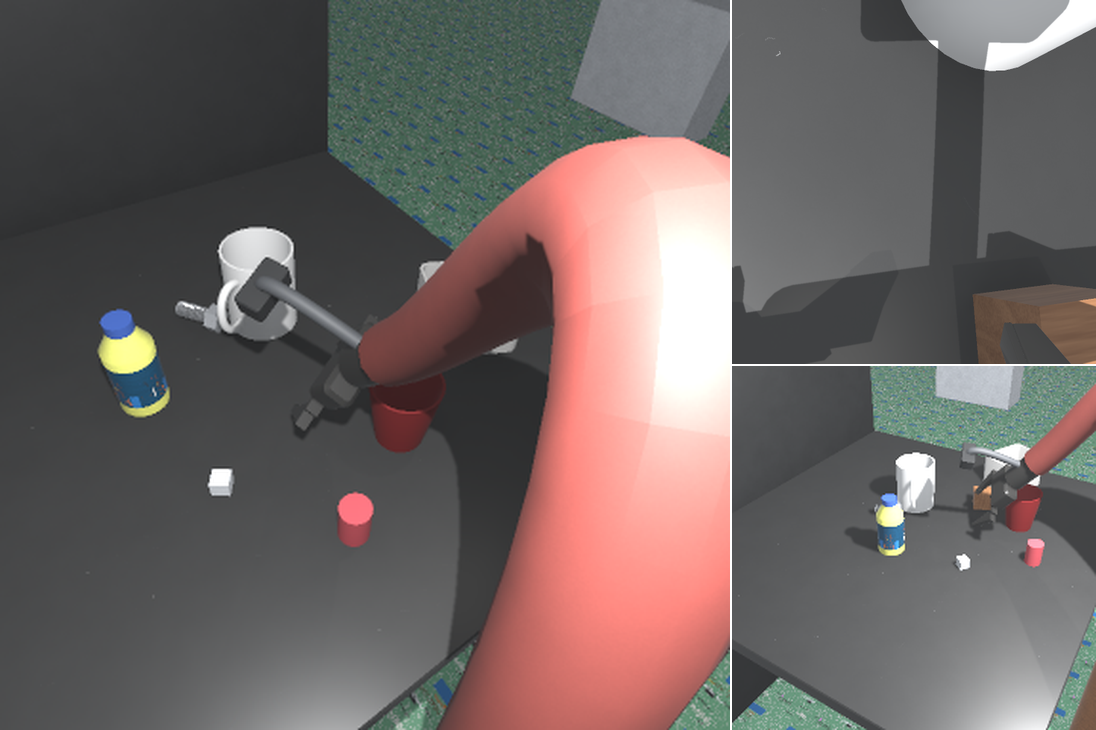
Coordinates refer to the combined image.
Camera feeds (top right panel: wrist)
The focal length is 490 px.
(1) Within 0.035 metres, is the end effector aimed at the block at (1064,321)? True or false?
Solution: False
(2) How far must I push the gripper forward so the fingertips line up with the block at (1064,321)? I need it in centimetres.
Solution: 2.2 centimetres
